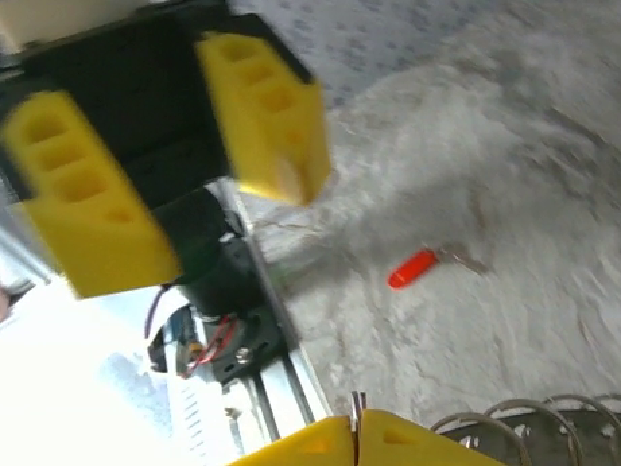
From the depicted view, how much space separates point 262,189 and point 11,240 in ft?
2.250

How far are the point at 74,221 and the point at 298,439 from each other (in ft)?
0.270

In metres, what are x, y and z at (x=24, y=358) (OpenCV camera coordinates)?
(-0.350, 0.155, 0.667)

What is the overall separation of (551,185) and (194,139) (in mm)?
349

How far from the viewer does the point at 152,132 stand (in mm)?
196

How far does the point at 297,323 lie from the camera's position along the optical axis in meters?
0.478

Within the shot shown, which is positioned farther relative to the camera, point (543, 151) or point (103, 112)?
point (543, 151)

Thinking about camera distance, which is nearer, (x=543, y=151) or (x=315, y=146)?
(x=315, y=146)

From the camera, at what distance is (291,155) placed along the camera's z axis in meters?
0.148

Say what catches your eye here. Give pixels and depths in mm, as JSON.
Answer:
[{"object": "key", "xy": [411, 268], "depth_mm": 450}]

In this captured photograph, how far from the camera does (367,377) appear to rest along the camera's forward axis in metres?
0.397

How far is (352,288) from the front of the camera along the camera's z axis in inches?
18.68

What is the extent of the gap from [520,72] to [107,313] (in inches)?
22.29

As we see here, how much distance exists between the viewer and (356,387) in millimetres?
396

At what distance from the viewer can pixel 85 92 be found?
17.8 cm

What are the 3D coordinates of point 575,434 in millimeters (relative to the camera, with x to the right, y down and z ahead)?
(149, 113, 282)

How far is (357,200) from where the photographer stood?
0.568 meters

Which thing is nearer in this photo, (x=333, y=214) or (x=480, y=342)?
(x=480, y=342)
